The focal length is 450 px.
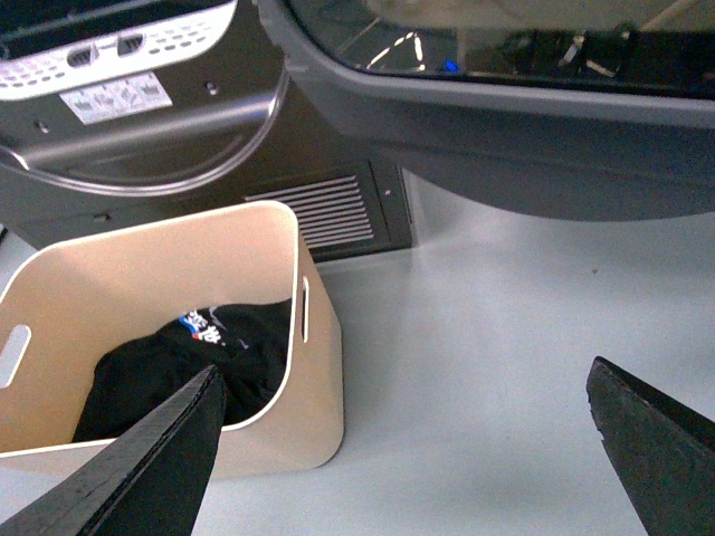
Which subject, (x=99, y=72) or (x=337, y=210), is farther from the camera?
(x=337, y=210)

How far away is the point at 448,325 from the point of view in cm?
66.2

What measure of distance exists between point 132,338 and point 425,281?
45.0 cm

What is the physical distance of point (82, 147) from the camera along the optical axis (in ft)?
1.648

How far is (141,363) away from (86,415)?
9.1 cm

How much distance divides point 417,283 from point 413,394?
0.606 ft

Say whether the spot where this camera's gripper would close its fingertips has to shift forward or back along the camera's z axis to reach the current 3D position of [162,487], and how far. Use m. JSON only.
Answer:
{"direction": "back", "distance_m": 0.027}

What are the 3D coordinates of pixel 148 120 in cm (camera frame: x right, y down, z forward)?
(-22.9, -16.7, 48.1)

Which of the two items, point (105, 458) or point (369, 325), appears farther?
point (369, 325)

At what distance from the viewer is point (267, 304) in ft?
2.063

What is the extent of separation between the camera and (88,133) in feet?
1.606

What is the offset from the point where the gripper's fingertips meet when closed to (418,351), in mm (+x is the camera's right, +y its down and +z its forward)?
(79, 91, 547)

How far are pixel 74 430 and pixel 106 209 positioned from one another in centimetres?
28.8

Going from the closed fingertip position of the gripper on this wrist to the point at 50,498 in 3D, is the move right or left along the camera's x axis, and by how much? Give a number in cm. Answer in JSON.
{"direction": "left", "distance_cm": 5.0}

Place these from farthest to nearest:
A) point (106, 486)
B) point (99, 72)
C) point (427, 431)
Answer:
point (427, 431) → point (99, 72) → point (106, 486)

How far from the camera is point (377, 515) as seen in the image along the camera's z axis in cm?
53.3

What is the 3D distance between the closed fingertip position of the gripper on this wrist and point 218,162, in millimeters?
495

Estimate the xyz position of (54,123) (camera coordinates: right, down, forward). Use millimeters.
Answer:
(-327, -161, 474)

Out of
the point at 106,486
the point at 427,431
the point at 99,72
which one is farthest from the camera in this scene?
the point at 427,431

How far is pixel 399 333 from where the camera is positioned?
66.9 centimetres

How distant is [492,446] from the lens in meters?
0.559

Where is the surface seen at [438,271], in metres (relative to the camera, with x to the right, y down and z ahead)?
(0.130, -0.002, 0.720)

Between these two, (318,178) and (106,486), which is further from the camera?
(318,178)

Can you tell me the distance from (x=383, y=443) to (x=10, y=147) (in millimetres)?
566

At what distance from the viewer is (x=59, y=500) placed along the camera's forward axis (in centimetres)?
6.3

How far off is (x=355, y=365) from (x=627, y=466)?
0.577m

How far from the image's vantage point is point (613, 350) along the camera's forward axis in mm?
591
